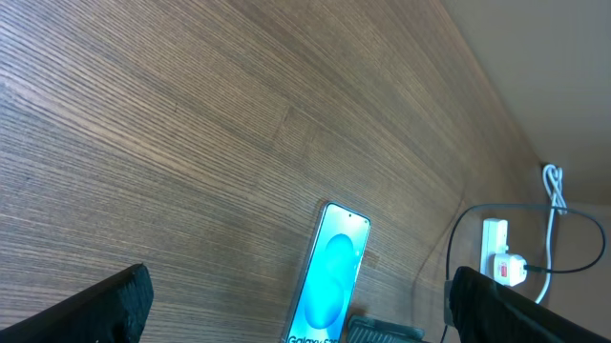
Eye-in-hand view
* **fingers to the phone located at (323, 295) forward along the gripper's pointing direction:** 14.7 centimetres
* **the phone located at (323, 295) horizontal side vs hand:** Right
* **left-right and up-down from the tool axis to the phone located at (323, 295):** Right: 1.7 centimetres and down: 16.9 centimetres
